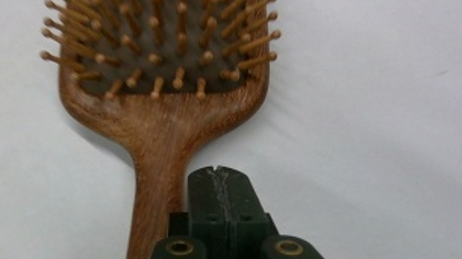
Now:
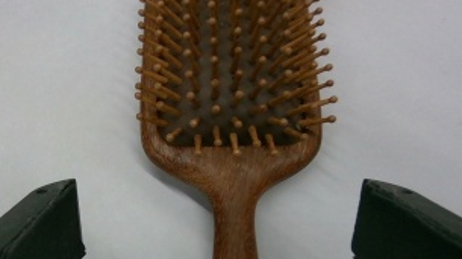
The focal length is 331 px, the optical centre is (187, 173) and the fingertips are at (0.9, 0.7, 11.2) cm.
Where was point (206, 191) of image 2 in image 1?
[127, 146]
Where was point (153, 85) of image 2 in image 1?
[73, 25]
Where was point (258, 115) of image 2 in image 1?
[187, 55]
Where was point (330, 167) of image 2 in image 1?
[284, 123]
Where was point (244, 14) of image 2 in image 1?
out of view
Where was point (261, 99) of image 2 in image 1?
[191, 35]
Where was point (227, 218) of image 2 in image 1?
[149, 175]
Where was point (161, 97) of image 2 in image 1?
[80, 39]
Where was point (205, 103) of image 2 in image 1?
[126, 42]
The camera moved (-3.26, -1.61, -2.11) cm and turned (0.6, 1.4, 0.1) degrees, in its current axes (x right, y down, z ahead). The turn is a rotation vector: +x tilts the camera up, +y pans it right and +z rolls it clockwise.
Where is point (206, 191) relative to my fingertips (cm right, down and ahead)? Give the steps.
Same point in image 1: (127, 146)
Lens distortion: small
Corrected for the turn = (127, 146) rotated by (-0.6, -1.4, -0.1) degrees = (119, 149)
Disparity in x = 119 - 206 = -87 px
Pixels from centre = 119 - 187 = -68 px
Depth = (focal length * move right - pixels from centre * move ahead) / disparity = (331 * (-3.26) - (-68) * (-2.11)) / (-87) = (-1079.06 - 143.48) / (-87) = -1222.54 / (-87) = 14.1 cm
Right of the camera = (x - centre x) * depth / focal length = (206 - 187) * 14.1 / 331 = 0.8 cm
Down from the camera = (y - centre y) * depth / focal length = (191 - 173) * 14.1 / 331 = 0.8 cm
From the fingertips = (right, down, depth) - fingertips = (0.8, 0.8, 14.1) - (0.9, 0.7, 11.2) = (-0.1, 0.1, 2.9) cm
Would closing now pinch that exact spot? no
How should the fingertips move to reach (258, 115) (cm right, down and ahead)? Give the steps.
Same point in image 1: (187, 55)
Lens distortion: small
Corrected for the turn = (187, 55) rotated by (-0.6, -1.4, -0.1) degrees = (179, 59)
Disparity in x = 179 - 258 = -79 px
Pixels from centre = 179 - 187 = -8 px
Depth = (focal length * move right - pixels from centre * move ahead) / disparity = (331 * (-3.26) - (-8) * (-2.11)) / (-79) = (-1079.06 - 16.88) / (-79) = -1095.94 / (-79) = 13.9 cm
Right of the camera = (x - centre x) * depth / focal length = (258 - 187) * 13.9 / 331 = 3.0 cm
Down from the camera = (y - centre y) * depth / focal length = (115 - 173) * 13.9 / 331 = -2.4 cm
From the fingertips = (right, down, depth) - fingertips = (3.0, -2.4, 13.9) - (0.9, 0.7, 11.2) = (2.1, -3.1, 2.7) cm
Would closing now pinch that exact spot? no
